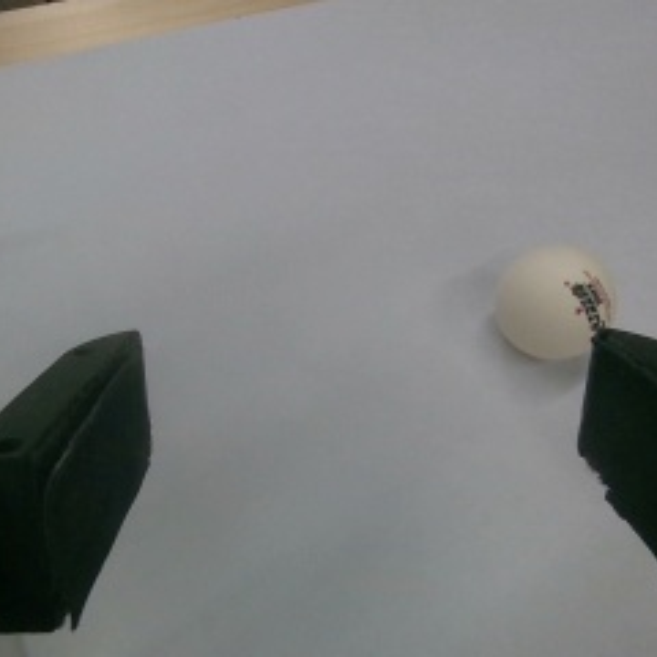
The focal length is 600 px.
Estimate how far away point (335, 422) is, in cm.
19.7
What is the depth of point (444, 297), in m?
0.23
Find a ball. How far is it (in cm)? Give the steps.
Position in the image: (551, 299)
Endpoints: (554, 247), (554, 359)
Span in pixels = 359 - 247 = 112 px
Actual span: about 3.7 cm
Depth = focal length * actual span / span in pixels = 600 * 3.7 / 112 = 19.8 cm
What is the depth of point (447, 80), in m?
0.32
